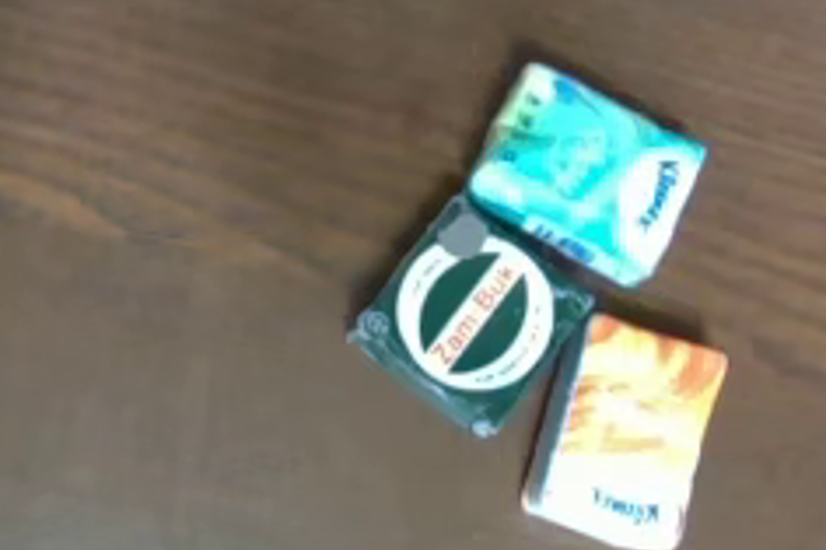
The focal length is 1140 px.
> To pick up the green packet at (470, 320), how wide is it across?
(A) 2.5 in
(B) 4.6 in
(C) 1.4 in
A
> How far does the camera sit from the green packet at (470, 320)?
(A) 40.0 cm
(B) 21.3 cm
A
